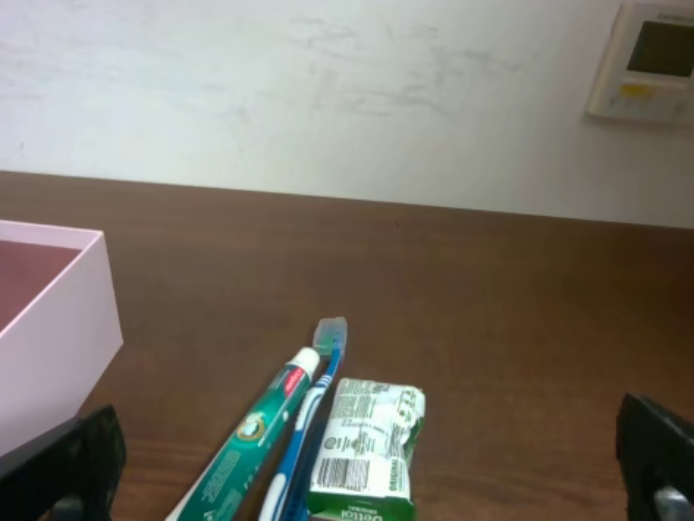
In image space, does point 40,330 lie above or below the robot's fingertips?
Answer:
In the photo, point 40,330 is above the robot's fingertips.
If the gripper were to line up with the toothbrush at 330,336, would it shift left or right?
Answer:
Horizontally, the toothbrush at 330,336 is offset from the gripper to the left.
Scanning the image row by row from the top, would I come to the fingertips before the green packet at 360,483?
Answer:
Yes.
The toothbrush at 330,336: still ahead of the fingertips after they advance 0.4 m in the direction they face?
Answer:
No
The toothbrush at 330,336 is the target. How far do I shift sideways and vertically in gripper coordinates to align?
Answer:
Aligning the claw with the toothbrush at 330,336 in the gripper's frame takes 17 mm left and 135 mm down.
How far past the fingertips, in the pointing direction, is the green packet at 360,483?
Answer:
Depth-wise, along the approach, the green packet at 360,483 lies in front of the fingers by 95 mm.
